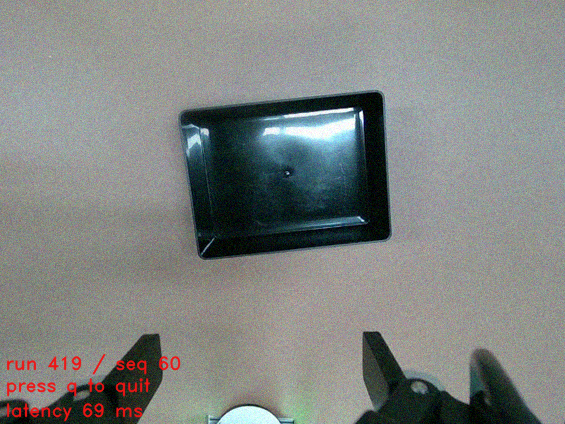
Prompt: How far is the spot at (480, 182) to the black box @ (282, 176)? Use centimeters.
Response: From the spot at (480, 182) to the black box @ (282, 176) it is 37.7 cm.

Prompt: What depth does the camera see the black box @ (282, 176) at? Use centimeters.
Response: From the look of it, the black box @ (282, 176) is 64.5 cm from the camera.

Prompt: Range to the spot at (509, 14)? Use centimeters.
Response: Looking through the camera, the spot at (509, 14) is about 59.8 cm away.

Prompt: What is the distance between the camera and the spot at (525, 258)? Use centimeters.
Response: The spot at (525, 258) lies at roughly 67.0 cm from the camera.

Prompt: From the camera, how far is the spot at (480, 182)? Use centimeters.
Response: From the viewpoint of this photo, the spot at (480, 182) is 64.6 cm away.

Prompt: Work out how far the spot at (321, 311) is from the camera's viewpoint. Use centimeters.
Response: In this image, the depth of the spot at (321, 311) is roughly 68.8 cm.

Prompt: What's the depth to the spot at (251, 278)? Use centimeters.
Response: From where the picture was taken, the spot at (251, 278) is about 67.7 cm away.

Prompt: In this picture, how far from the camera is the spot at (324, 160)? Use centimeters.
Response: The z-distance from the camera to the spot at (324, 160) is 64.1 cm.

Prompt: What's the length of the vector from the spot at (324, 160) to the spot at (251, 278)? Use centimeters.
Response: The Euclidean distance from the spot at (324, 160) to the spot at (251, 278) measures 27.0 cm.

